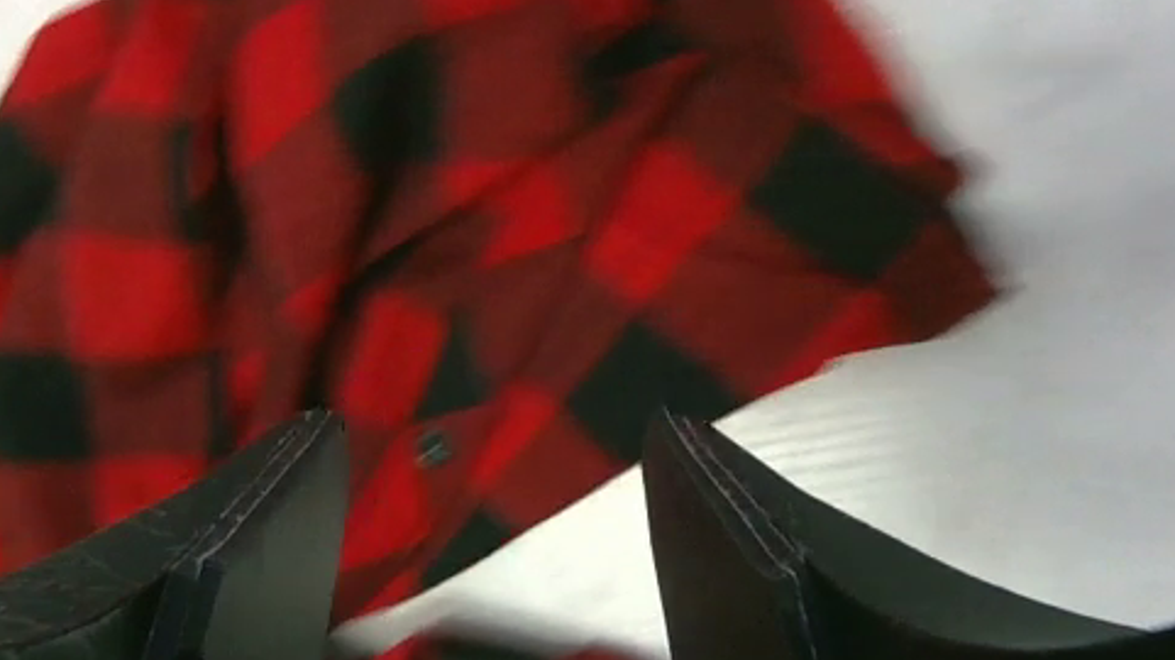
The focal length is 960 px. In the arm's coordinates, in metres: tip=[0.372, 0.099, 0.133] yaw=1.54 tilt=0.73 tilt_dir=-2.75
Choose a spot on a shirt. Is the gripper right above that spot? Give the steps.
Shirt: at (406, 206)
Going straight down, the gripper lands at: (647, 296)
Gap right in the picture: about -0.067 m
Gap up in the picture: about 0.023 m
Picture right, in the arm's axes = (cos(yaw), sin(yaw)) = (cos(1.54), sin(1.54)) = (0.031, 1.000)
Picture up, in the arm's axes = (-sin(yaw), cos(yaw)) = (-1.000, 0.031)
Move = gap right * picture right + gap up * picture up = -0.067 * (0.031, 1.000) + 0.023 * (-1.000, 0.031) = (-0.025, -0.066) m
New position = tip + move = (0.372, 0.099) + (-0.025, -0.066) = (0.347, 0.033) m
Length of the move = sqrt((-0.025)^2 + (-0.066)^2) = 0.071 m
Lined up (within 0.02 m)? 0.071 >= 0.02, so no
